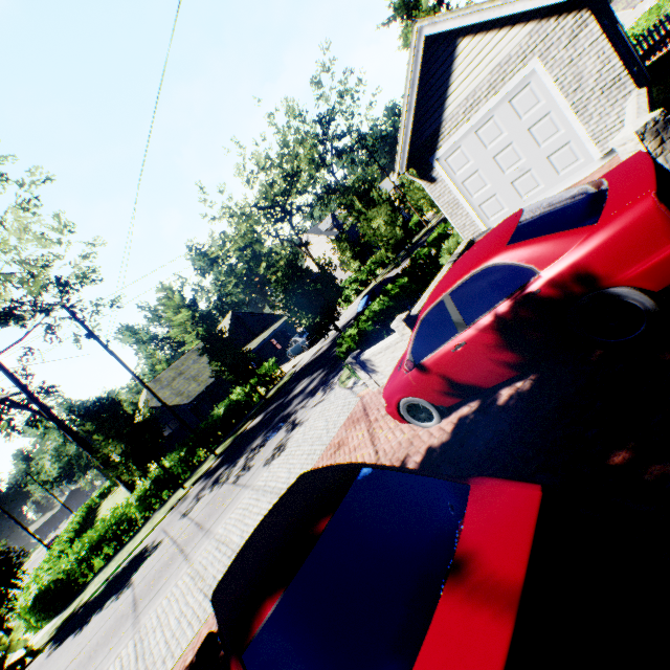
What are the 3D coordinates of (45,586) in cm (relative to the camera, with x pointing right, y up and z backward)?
(-1446, -1258, -1673)

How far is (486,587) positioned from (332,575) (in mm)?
828

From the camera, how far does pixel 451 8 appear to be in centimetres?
1905

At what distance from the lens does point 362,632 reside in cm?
156

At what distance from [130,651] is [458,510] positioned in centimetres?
1131

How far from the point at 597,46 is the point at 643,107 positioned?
8.48 feet

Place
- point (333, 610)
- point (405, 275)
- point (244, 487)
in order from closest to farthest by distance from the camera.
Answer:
point (333, 610) < point (244, 487) < point (405, 275)

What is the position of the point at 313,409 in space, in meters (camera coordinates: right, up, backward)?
(-0.91, -3.16, -14.16)

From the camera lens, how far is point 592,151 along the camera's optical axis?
8.68 meters

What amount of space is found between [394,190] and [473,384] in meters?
64.9

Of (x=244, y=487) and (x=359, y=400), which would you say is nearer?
(x=359, y=400)

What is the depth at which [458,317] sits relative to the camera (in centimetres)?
429

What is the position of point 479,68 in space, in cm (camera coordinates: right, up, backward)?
(385, 708, -891)

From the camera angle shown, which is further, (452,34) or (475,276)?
(452,34)

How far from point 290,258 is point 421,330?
34.7ft

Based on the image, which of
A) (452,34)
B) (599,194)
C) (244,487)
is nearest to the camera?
(599,194)

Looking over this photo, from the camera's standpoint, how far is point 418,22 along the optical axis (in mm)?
8555

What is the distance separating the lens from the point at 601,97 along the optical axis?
8023 mm

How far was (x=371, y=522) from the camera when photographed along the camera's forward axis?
2006mm

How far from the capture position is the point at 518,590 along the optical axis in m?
1.31

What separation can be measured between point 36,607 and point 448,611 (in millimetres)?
24583

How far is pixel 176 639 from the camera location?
749 cm

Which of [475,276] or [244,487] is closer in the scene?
[475,276]
